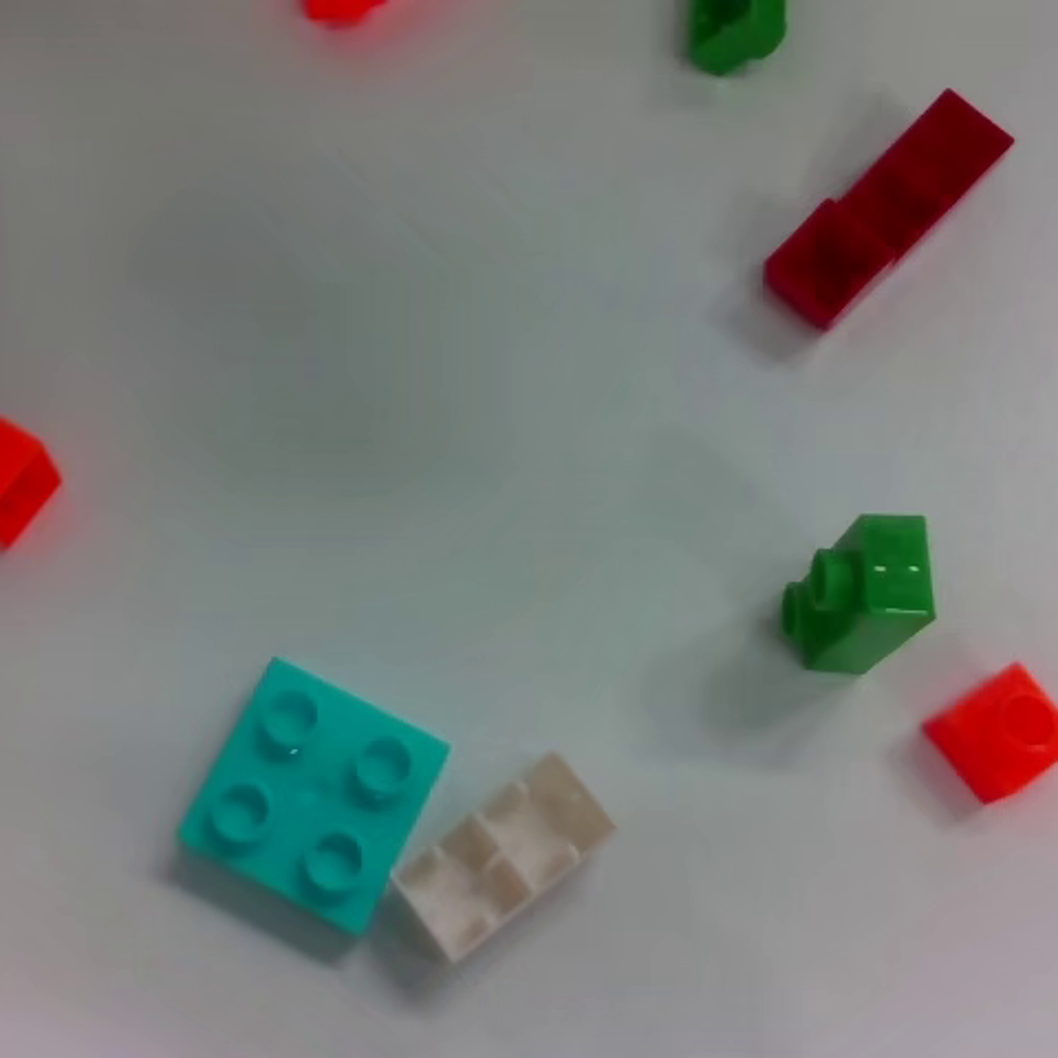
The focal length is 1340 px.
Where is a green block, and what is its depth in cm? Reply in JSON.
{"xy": [865, 600], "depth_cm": 18.8}
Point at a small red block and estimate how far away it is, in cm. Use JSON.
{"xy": [829, 258], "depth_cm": 23.1}
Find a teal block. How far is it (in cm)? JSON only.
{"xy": [311, 799], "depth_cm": 19.7}
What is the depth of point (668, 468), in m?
0.23
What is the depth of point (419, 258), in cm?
23.9
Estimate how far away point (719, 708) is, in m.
0.21
